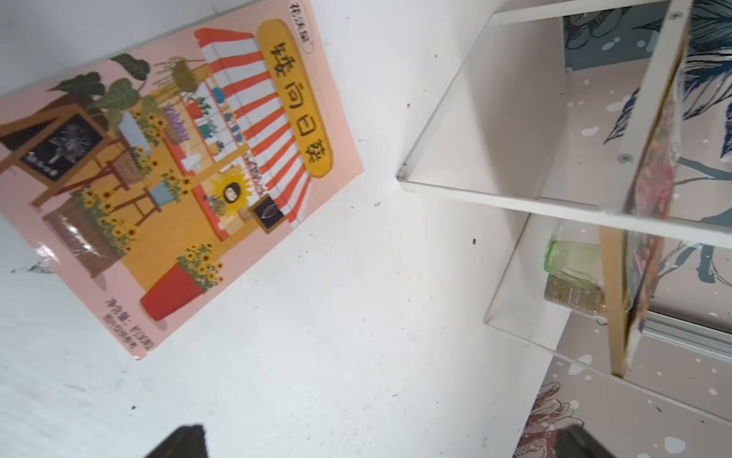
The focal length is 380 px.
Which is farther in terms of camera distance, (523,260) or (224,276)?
(523,260)

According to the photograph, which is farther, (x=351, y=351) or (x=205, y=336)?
(x=351, y=351)

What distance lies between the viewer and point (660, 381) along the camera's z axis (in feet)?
2.551

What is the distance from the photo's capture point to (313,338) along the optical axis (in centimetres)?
27.9

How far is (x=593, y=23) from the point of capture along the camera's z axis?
53.8 centimetres

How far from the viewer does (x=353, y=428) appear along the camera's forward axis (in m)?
0.336

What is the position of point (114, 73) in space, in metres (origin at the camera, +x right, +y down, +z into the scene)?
(-0.106, -0.062, 0.164)

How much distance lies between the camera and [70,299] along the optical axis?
0.169 metres

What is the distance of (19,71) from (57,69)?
0.011 m

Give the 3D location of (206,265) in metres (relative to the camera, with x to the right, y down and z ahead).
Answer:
(-0.085, 0.018, 0.208)

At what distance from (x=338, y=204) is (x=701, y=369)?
917 mm

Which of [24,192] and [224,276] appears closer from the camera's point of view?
[24,192]

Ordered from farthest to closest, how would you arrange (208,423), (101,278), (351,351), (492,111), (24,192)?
(492,111) → (351,351) → (208,423) → (101,278) → (24,192)

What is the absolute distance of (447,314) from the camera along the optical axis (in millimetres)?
426

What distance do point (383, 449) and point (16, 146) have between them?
0.364 meters

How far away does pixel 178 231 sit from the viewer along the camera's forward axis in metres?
0.195

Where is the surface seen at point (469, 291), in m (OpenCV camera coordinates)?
(0.127, 0.071, 0.457)

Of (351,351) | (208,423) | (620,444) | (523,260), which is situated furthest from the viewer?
(620,444)

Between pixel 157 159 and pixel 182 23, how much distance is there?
2.37 inches

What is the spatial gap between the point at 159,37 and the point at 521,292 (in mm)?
569

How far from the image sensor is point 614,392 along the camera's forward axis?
79.9 cm

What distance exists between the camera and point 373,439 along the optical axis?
0.362m

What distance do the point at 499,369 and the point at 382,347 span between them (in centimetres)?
32.3
